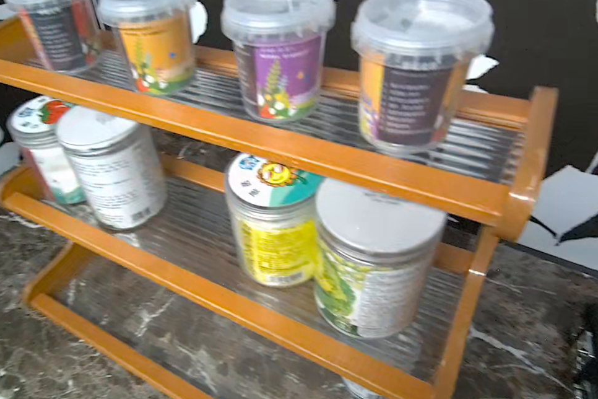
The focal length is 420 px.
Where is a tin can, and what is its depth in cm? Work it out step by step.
Location: (376, 231)
Opposite edges: (319, 250), (425, 281)
Span in the image = √((425 - 319)² + (281 - 250)²) = 110 px
Physical span ≈ 7.1 cm
Depth = focal length · physical span / span in the image = 420 · 7.1 / 110 = 27.1 cm
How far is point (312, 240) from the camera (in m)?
0.330
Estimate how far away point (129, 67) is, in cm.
31.7
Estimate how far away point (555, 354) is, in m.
0.451
